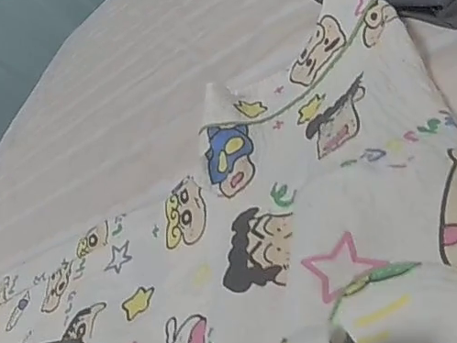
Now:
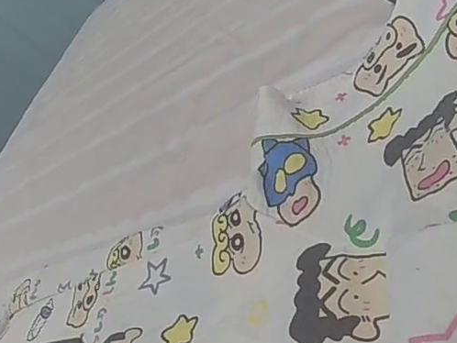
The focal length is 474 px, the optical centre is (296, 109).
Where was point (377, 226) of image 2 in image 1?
[295, 187]
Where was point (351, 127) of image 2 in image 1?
[285, 113]
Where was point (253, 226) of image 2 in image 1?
[198, 201]
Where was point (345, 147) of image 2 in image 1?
[278, 130]
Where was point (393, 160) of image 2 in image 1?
[312, 134]
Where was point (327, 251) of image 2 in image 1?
[255, 213]
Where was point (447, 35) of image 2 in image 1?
[364, 28]
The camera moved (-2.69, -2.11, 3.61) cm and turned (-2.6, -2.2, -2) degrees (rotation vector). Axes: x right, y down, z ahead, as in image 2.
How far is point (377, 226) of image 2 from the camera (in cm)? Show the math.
In image 1: (295, 187)
Lens distortion: small
Without the rotation = (295, 187) rotated by (2.6, 2.2, 2) degrees = (311, 165)
Disparity in x = 311 - 377 = -66 px
Pixels from centre = 311 - 296 = 15 px
Depth = (focal length × move right - pixels from centre × move ahead) / disparity = (474 × (-2.69) - 15 × 3.61) / (-66) = (-1275.06 - 54.15) / (-66) = -1329.21 / (-66) = 20.1 cm
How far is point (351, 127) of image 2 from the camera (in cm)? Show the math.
In image 1: (285, 113)
Lens distortion: small
Without the rotation = (285, 113) rotated by (2.6, 2.2, 2) degrees = (303, 91)
Disparity in x = 303 - 351 = -48 px
Pixels from centre = 303 - 296 = 7 px
Depth = (focal length × move right - pixels from centre × move ahead) / disparity = (474 × (-2.69) - 7 × 3.61) / (-48) = (-1275.06 - 25.27) / (-48) = -1300.33 / (-48) = 27.1 cm
